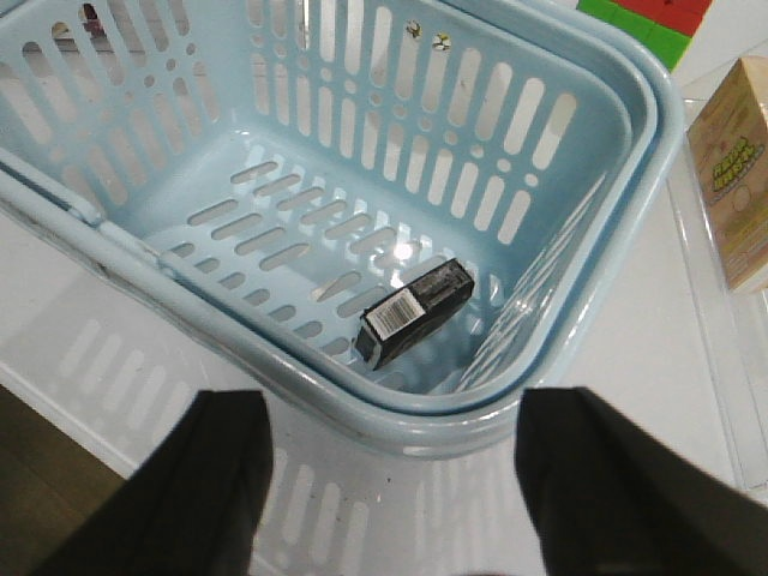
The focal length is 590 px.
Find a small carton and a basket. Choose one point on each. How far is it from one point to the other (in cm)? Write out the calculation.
Small carton: at (729, 132), depth ≈ 44.2 cm
Basket: at (262, 162), depth ≈ 45.9 cm
Offset in the image plane ≈ 35.0 cm
Depth offset = 45.9 - 44.2 = 1.7 cm
Straight-line distance = sqrt(offset in the image plane^2 + depth offset^2) = sqrt(35.0^2 + 1.7^2) = 35.0 cm
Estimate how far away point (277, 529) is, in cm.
33.8
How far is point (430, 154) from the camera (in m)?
0.386
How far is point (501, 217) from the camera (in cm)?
39.2
